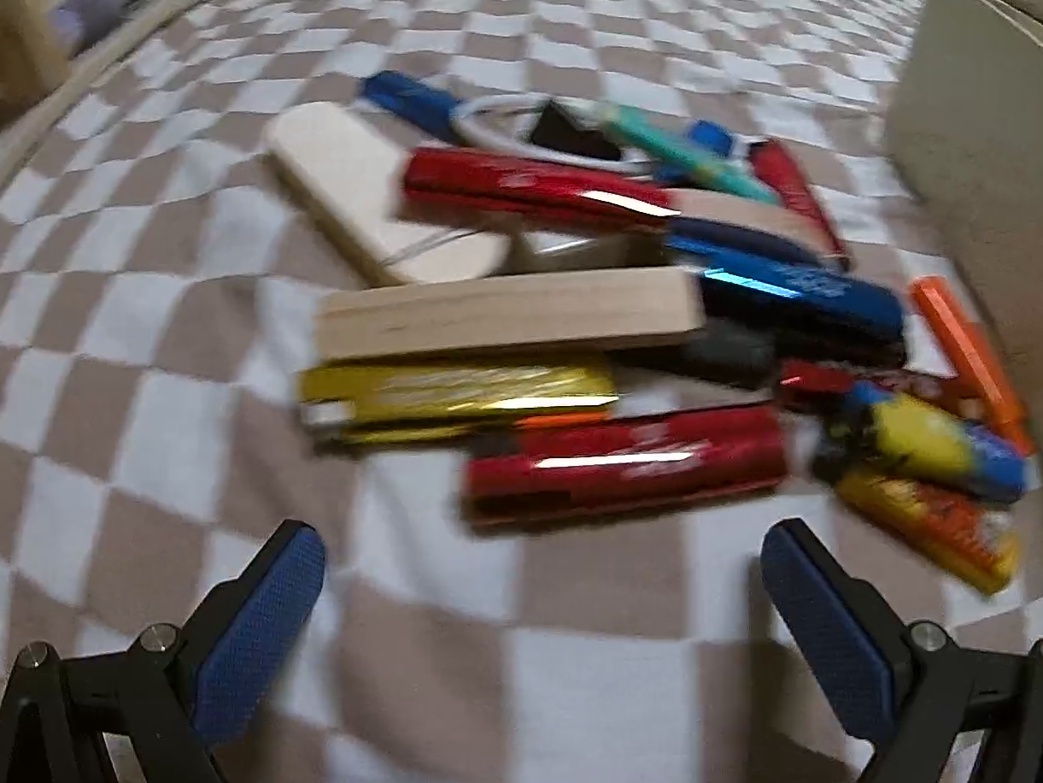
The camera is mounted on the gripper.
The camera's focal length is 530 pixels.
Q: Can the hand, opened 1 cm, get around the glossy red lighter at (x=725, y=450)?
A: no
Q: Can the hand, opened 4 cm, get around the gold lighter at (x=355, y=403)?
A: yes
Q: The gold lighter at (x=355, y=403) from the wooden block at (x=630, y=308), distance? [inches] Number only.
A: 2.8
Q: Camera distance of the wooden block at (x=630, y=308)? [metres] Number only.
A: 0.127
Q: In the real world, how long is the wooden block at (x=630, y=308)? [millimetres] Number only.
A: 99
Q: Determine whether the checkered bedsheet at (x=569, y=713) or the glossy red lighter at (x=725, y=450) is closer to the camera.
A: checkered bedsheet
